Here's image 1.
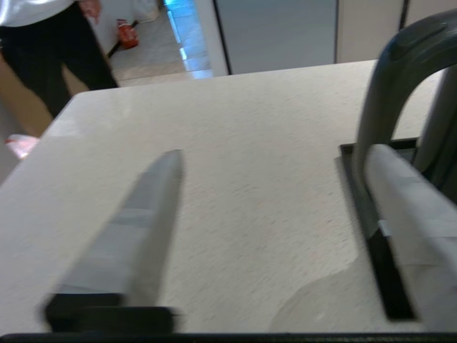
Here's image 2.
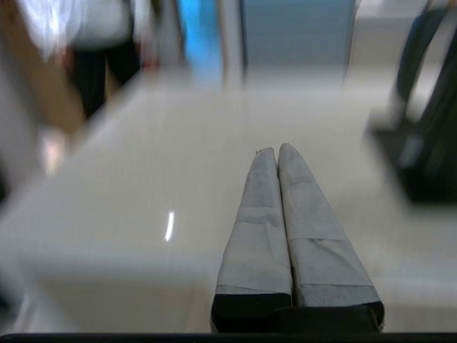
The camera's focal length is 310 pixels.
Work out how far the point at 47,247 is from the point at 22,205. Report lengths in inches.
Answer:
roughly 3.4 inches
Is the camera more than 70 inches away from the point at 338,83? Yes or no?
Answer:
no
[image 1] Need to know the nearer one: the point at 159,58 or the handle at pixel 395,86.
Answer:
the handle at pixel 395,86
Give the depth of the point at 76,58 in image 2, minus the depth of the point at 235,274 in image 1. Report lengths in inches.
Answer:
49.0 inches
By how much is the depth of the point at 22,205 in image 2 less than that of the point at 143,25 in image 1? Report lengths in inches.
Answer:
144.1 inches
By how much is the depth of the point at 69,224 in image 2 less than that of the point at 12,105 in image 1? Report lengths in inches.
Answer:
59.8 inches
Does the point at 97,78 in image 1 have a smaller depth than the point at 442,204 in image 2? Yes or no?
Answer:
no
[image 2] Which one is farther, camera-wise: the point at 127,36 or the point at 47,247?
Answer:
the point at 127,36
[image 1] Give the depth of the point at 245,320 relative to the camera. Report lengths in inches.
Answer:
roughly 12.4 inches
